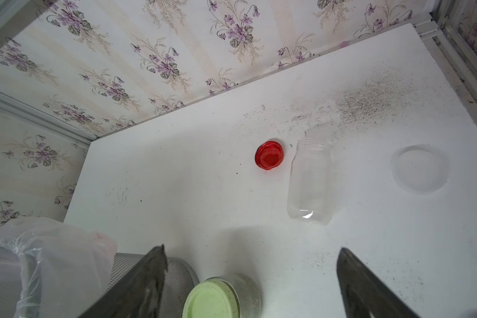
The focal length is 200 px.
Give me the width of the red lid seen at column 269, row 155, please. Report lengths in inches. ~2.6 in
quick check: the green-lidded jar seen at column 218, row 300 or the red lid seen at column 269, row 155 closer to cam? the green-lidded jar
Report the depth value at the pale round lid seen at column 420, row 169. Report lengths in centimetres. ~32.1 cm
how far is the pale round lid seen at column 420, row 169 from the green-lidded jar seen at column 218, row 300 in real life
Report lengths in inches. ~14.4 in
